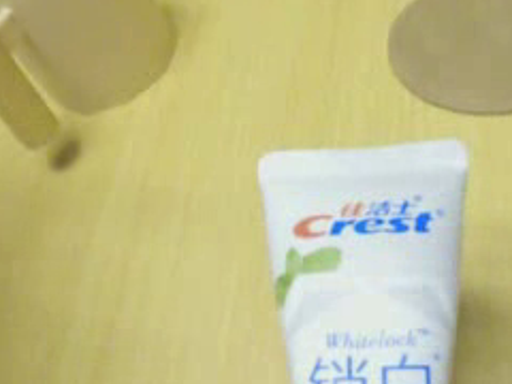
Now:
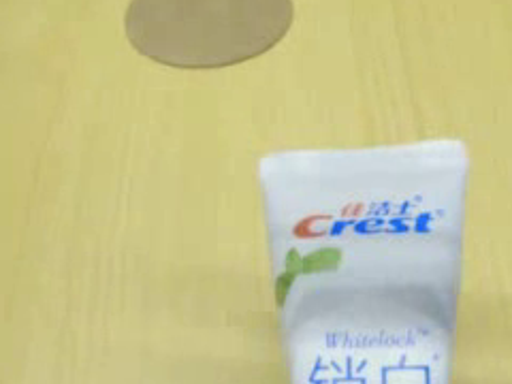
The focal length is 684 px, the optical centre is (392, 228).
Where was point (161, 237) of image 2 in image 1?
hidden
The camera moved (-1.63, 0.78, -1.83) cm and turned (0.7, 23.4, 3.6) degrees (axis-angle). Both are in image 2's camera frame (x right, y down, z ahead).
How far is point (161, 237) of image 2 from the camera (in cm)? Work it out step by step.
Match in image 1: hidden, so can't triangulate
Depth by eye ≈ 24.3 cm
